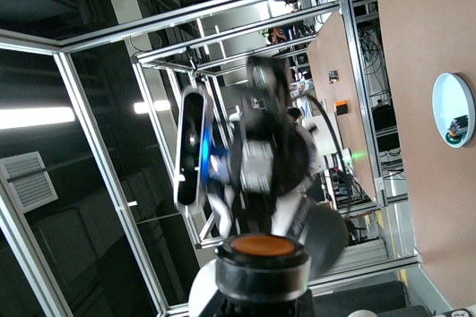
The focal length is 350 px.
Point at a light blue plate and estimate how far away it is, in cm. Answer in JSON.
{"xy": [453, 101], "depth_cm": 83.8}
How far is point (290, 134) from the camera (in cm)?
28.4
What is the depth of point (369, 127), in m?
2.117
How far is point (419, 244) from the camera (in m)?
1.457
